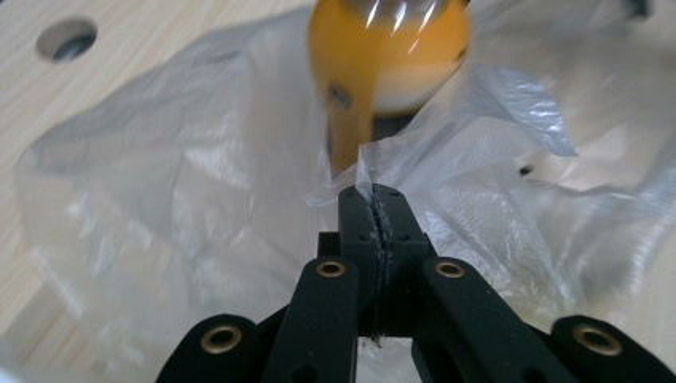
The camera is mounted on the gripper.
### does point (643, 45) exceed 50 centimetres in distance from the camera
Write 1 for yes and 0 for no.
0

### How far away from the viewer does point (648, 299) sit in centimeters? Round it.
20 centimetres.

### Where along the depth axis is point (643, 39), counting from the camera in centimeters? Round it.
28 centimetres.

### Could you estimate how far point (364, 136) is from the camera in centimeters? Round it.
14 centimetres.

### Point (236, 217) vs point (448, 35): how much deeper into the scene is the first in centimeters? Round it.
12 centimetres.

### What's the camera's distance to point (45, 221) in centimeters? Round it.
23 centimetres.

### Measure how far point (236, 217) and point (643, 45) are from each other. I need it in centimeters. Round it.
34 centimetres.

